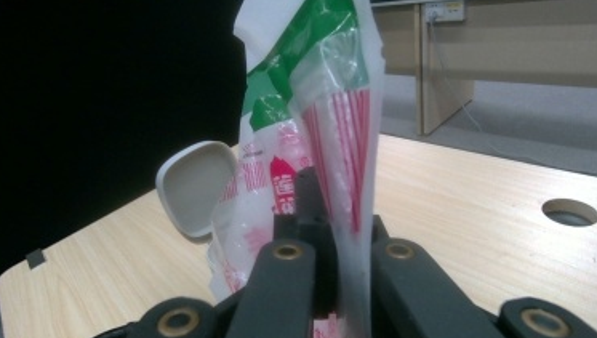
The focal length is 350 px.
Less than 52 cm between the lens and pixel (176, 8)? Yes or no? No.
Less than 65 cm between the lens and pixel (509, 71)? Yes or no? No.
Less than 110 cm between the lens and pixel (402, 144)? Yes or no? Yes.
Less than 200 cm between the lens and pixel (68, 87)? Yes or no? Yes.
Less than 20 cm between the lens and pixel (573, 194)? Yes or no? No.
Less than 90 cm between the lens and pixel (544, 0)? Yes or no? No.
